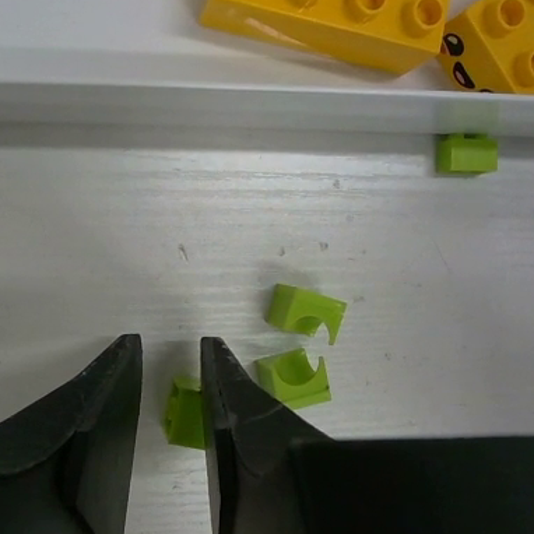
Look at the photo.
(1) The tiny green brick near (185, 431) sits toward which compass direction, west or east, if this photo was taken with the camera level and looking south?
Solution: east
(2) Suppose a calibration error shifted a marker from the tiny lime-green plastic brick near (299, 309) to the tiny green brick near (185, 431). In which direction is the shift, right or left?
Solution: left
